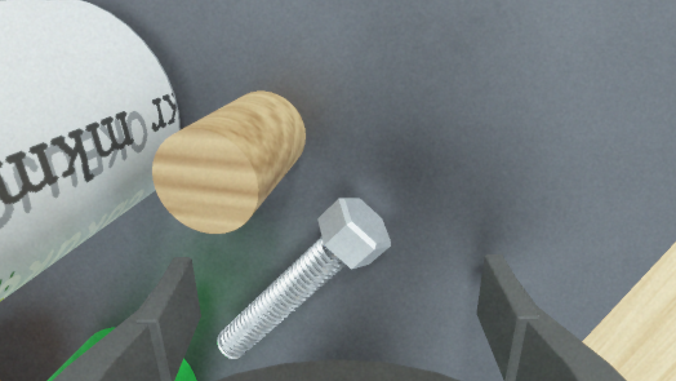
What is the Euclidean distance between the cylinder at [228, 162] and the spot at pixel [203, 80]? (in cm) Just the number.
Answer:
5.0
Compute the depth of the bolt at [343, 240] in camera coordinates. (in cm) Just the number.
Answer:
13.4
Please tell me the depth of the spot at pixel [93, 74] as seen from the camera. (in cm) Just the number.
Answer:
11.3
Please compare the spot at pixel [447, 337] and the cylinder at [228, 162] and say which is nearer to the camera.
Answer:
cylinder at [228, 162]
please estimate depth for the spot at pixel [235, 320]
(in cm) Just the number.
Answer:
16.5
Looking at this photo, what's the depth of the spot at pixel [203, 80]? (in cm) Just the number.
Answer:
14.3
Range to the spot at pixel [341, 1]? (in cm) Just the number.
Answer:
12.7
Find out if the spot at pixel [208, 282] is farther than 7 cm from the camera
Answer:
Yes
